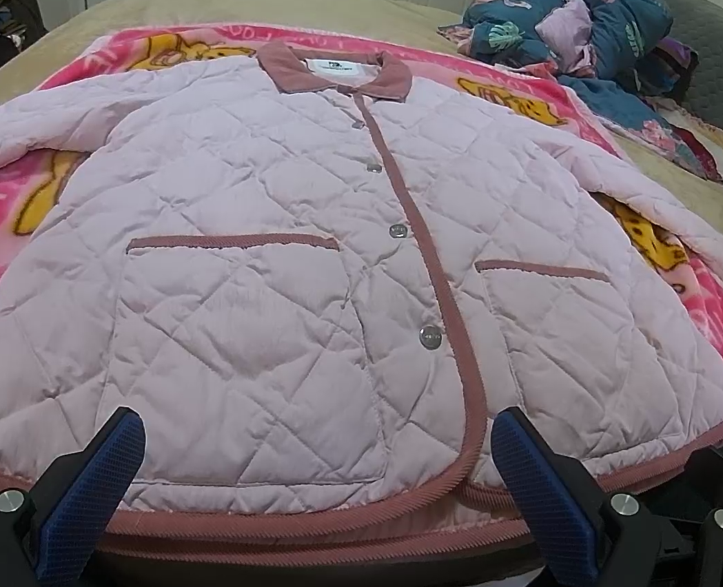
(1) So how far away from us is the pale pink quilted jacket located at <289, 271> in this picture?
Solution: I'd say 263 millimetres.
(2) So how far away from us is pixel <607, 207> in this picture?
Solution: I'd say 497 millimetres.
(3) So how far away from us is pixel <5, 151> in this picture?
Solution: I'd say 307 millimetres.
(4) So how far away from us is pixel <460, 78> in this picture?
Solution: I'd say 751 millimetres.
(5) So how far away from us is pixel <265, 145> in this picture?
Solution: I'd say 390 millimetres.
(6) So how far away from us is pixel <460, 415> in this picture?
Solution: I'd say 227 millimetres.
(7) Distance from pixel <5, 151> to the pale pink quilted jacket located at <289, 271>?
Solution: Approximately 349 millimetres.
